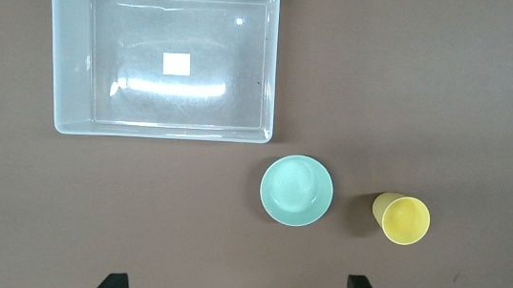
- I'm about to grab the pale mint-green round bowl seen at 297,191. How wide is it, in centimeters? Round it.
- The pale mint-green round bowl seen at 297,191 has a width of 12 cm.
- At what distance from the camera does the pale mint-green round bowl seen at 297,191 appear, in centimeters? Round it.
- Seen from the camera, the pale mint-green round bowl seen at 297,191 lies at a depth of 65 cm.
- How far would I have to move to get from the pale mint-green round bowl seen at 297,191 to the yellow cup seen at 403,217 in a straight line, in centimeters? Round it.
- The direct distance between the pale mint-green round bowl seen at 297,191 and the yellow cup seen at 403,217 works out to 18 cm.
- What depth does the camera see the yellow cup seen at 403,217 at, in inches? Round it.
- The estimated depth of the yellow cup seen at 403,217 from the camera is 25 in.
